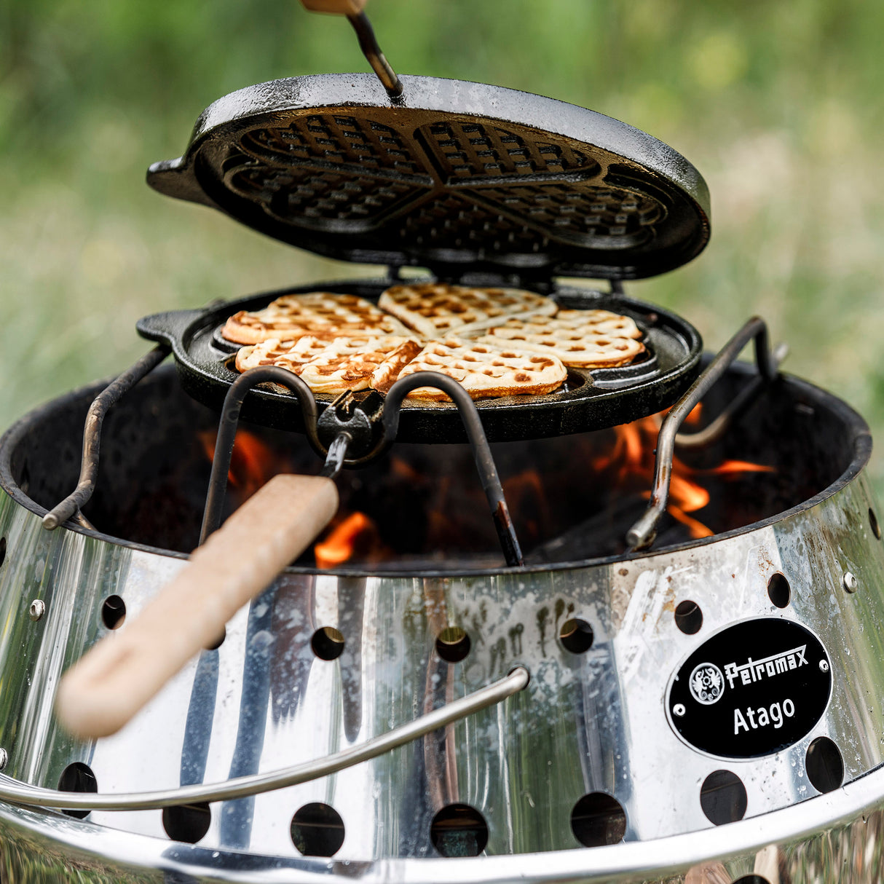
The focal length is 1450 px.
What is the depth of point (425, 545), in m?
0.811
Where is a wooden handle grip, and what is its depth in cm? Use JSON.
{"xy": [194, 606], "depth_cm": 42.5}
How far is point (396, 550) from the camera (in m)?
0.808
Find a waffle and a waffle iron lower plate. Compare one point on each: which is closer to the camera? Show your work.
Waffle: at (311, 320), depth ≈ 68.8 cm
Waffle iron lower plate: at (442, 417), depth ≈ 56.0 cm
Depths: 56.0 < 68.8
Closer to the camera: waffle iron lower plate
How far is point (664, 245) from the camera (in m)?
0.673
